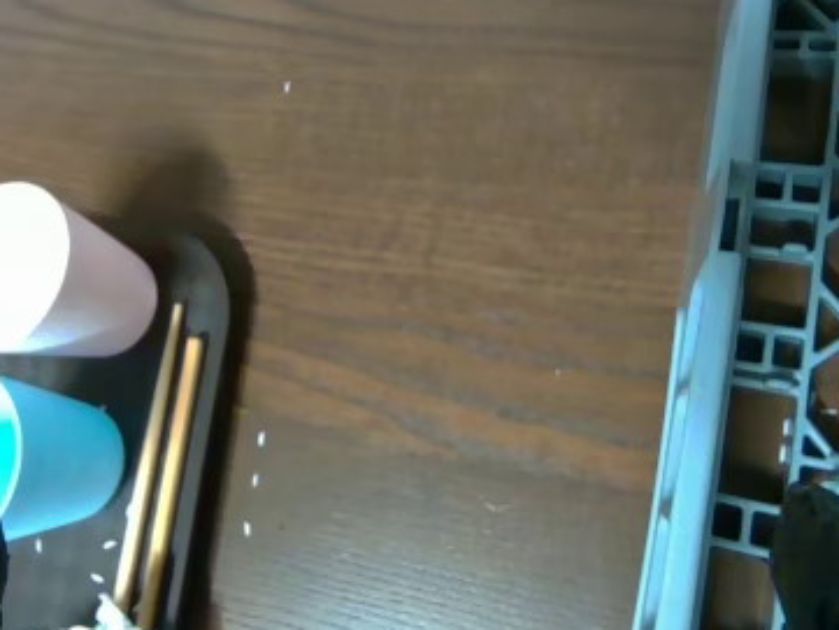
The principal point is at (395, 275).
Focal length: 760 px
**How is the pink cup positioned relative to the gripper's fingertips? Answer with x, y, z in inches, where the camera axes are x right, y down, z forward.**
(-6.2, -1.2, 9.4)

